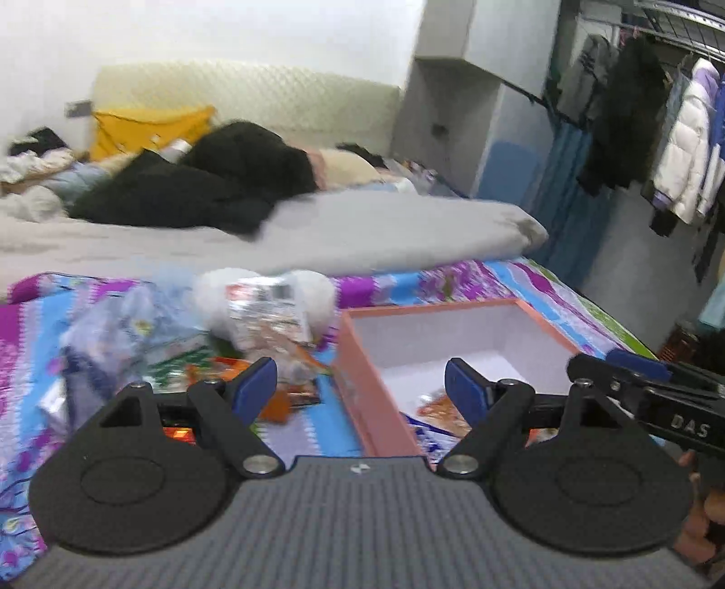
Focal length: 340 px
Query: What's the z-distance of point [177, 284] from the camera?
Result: roughly 18.0 in
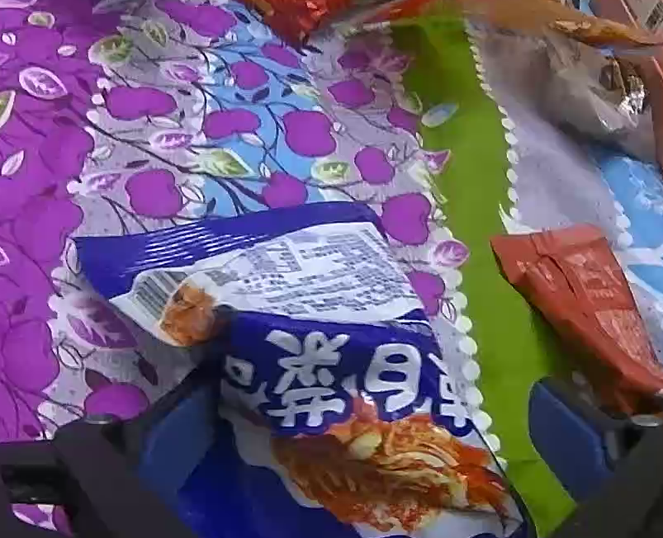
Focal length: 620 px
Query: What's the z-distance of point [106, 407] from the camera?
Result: roughly 6.8 in
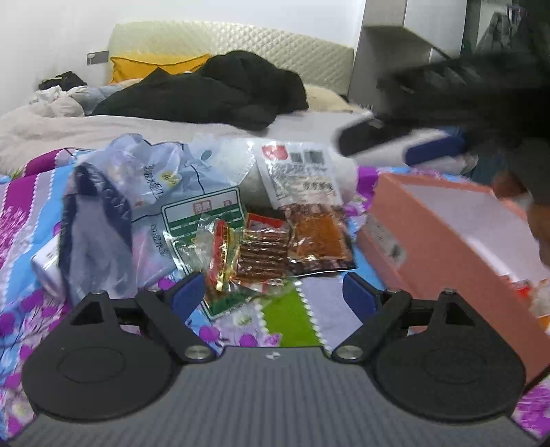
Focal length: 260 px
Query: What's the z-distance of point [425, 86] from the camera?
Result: roughly 3.1 in
